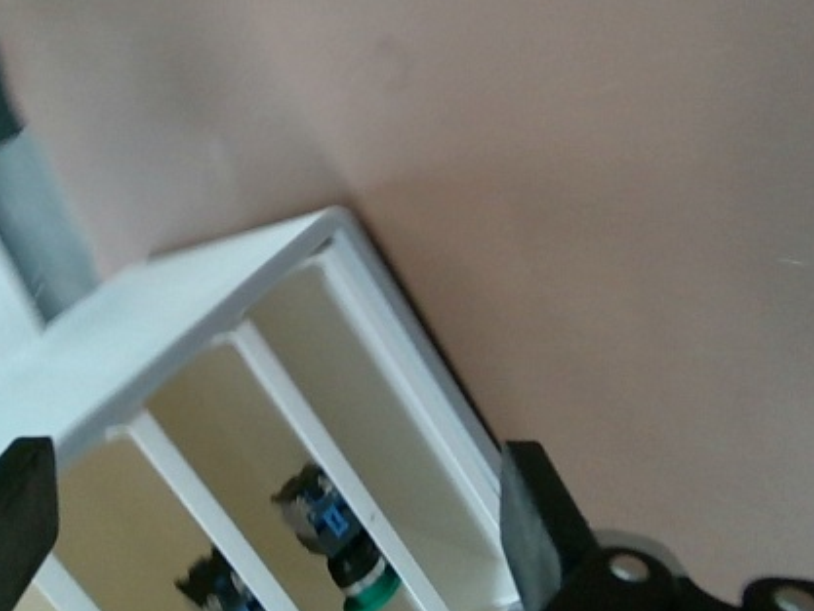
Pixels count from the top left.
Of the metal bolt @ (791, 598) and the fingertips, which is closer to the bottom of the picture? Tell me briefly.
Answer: The metal bolt @ (791, 598) is nearer the bottom of the picture than the fingertips.
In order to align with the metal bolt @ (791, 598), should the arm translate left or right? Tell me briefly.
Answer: Aligning the TCP with the metal bolt @ (791, 598) requires a shift to the right.
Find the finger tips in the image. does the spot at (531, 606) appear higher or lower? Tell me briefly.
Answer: The spot at (531, 606) is lower in the image.
